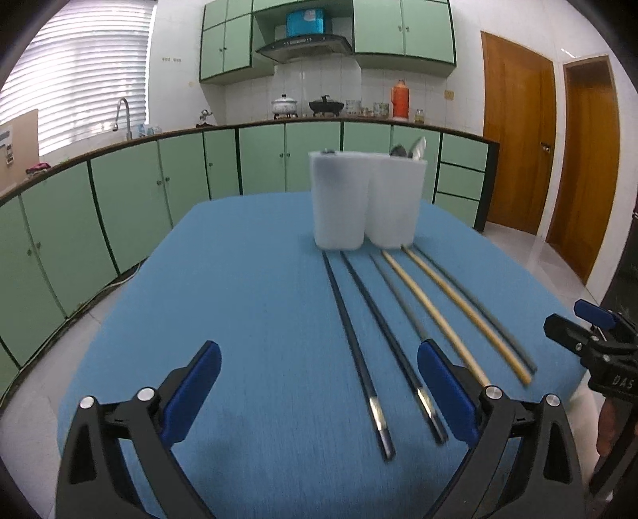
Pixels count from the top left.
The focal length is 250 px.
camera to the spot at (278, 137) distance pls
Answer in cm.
176 centimeters
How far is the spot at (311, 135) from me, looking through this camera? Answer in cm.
168 centimeters
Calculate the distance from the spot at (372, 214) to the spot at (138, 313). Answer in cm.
30 centimeters
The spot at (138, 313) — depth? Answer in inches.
8 inches
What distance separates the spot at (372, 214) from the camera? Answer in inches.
12 inches
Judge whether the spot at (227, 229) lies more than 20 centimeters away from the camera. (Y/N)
Y
